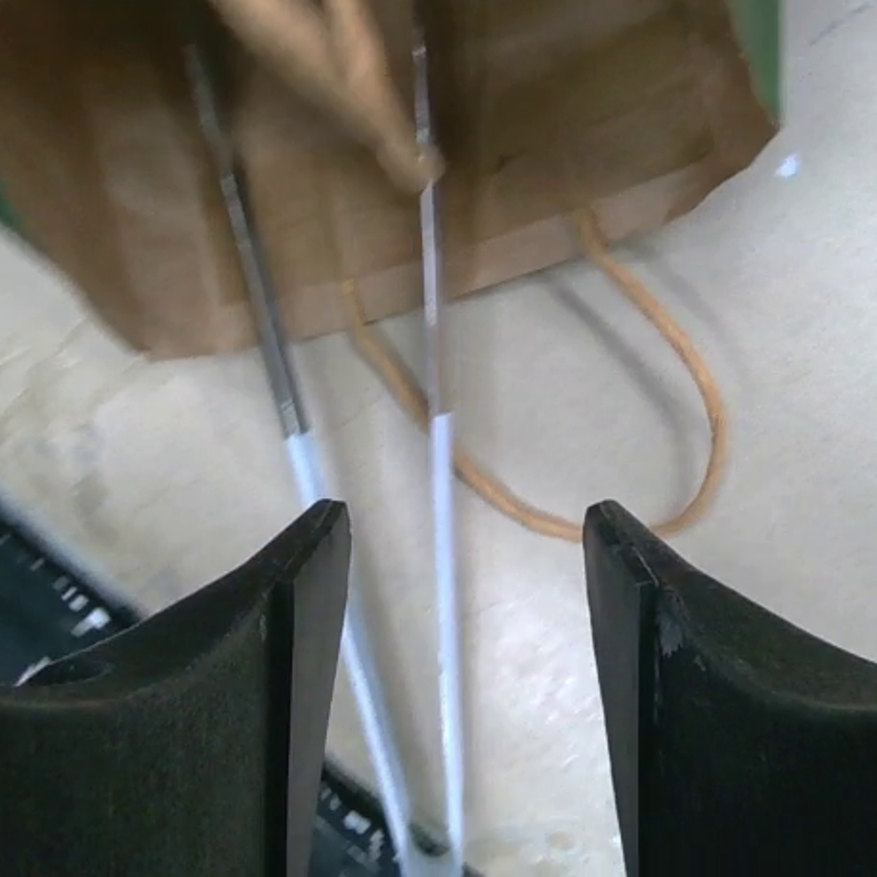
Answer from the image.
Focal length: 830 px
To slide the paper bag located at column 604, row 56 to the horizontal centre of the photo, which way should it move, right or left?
left
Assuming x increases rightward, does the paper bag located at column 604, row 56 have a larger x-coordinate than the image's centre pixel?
yes
